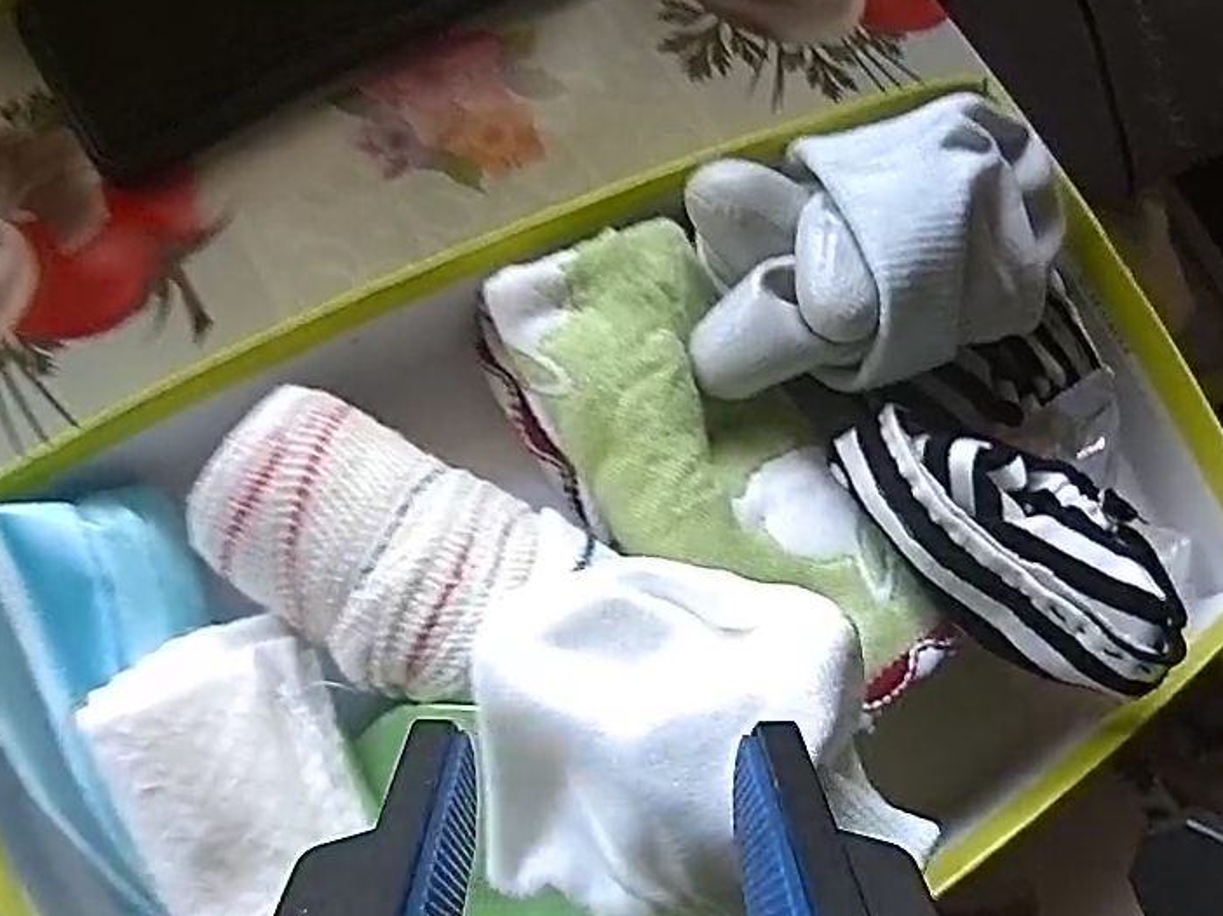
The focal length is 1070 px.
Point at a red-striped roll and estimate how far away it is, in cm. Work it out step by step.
Position in the image: (391, 535)
Endpoints: (306, 636), (438, 460)
Apparent span = √((438 - 306)² + (636 - 460)²) = 220 px
Physical span ≈ 3.8 cm
Depth = focal length × physical span / apparent span = 1070 × 3.8 / 220 = 18.5 cm
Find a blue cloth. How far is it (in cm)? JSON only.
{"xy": [63, 603], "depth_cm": 17.0}
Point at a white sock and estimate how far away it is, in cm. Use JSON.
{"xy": [655, 707], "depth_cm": 15.0}
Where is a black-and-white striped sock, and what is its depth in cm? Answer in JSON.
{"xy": [1020, 535], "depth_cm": 19.3}
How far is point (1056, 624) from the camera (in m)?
0.19
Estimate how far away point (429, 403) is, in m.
0.23
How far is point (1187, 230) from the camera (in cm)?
73.2
